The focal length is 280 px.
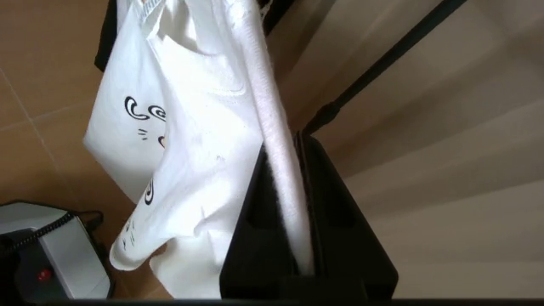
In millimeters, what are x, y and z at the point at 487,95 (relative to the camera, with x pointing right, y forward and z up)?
(448, 554, 120)

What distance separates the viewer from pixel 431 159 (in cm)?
73.4

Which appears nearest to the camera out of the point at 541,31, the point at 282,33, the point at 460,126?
the point at 541,31

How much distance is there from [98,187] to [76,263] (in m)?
0.337

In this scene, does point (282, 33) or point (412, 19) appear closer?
point (412, 19)

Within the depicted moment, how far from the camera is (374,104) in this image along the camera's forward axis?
79.2 centimetres

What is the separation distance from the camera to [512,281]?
687 mm

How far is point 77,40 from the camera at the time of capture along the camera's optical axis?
3.851ft

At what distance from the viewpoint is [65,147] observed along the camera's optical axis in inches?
40.36

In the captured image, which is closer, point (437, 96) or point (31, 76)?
point (437, 96)

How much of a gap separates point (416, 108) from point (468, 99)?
0.124 m

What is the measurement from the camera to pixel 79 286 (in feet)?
2.452

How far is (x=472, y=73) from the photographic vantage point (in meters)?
0.559

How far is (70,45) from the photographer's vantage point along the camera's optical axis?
115.5 cm

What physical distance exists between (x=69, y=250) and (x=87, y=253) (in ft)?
0.153

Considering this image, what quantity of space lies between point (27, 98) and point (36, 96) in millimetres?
29

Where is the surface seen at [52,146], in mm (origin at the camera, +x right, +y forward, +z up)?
(-815, 1006, 27)

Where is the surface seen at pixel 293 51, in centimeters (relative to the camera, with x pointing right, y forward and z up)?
(8.0, 92.6, 34.9)

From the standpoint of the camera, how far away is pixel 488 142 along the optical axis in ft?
1.951

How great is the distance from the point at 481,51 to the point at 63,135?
131.9 cm

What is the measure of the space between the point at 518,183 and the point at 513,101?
18.7 centimetres

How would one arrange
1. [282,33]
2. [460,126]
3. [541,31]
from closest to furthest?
1. [541,31]
2. [460,126]
3. [282,33]

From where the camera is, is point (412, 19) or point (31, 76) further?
point (31, 76)
